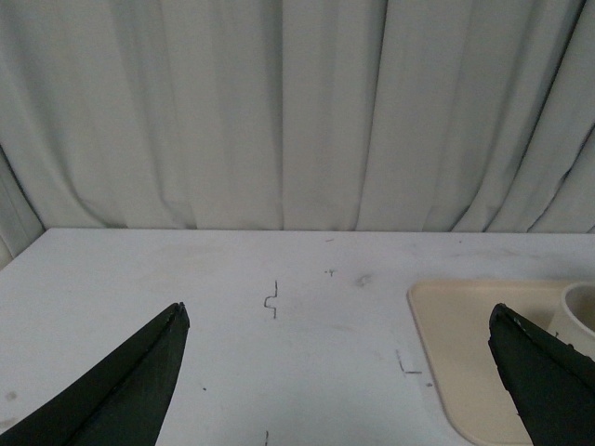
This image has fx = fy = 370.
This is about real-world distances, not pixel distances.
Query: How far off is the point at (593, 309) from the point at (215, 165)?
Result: approx. 484 mm
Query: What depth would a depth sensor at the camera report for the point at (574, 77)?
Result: approx. 450 mm
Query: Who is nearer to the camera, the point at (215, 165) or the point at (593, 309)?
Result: the point at (593, 309)
